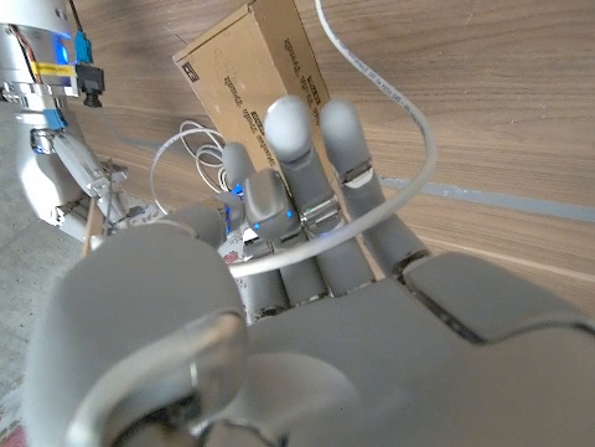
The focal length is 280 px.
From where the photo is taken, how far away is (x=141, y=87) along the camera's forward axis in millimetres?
505

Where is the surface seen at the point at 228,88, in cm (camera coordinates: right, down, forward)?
(-8.4, -14.9, 33.1)

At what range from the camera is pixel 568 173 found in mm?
305

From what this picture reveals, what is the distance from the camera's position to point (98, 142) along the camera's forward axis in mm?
763

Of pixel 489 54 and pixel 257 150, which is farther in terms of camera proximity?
pixel 257 150

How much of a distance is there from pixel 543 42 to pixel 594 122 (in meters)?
0.083

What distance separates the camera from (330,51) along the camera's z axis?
1.045ft

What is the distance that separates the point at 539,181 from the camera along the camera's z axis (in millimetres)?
322

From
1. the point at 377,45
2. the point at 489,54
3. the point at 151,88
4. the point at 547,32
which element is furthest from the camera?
the point at 151,88

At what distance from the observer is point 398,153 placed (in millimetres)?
371

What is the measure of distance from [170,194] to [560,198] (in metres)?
0.809

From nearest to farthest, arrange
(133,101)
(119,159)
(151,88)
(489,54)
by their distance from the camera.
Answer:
1. (489,54)
2. (151,88)
3. (133,101)
4. (119,159)

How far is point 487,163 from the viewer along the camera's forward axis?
0.332 m

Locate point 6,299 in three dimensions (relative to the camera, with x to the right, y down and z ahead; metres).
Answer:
(-0.824, 0.198, 0.706)

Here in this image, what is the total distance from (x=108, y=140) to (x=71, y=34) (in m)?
0.545

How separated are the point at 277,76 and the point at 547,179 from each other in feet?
0.993

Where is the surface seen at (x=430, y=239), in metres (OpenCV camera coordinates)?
(0.206, 0.023, 0.452)

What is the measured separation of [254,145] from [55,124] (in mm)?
222

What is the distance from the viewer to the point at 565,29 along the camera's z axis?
0.235m

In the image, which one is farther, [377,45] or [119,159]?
[119,159]

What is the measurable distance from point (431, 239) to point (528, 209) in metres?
0.124

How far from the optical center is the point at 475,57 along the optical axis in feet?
0.884

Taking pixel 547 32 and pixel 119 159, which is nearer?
pixel 547 32
